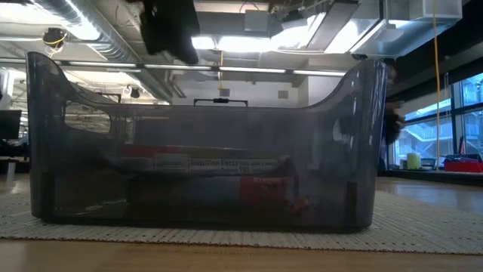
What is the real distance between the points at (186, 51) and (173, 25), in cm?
3.9
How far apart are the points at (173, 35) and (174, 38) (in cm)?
0.3
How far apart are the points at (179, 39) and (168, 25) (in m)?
0.02
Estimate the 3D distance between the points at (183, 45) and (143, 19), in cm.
6.8
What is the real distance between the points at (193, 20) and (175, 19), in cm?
1.5
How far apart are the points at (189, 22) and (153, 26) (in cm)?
7.5
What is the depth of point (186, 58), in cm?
24.3
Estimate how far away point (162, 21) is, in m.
0.26
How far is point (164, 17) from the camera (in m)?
0.26
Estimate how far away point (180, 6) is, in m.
0.20
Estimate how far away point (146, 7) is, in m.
0.26
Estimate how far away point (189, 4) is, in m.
0.20
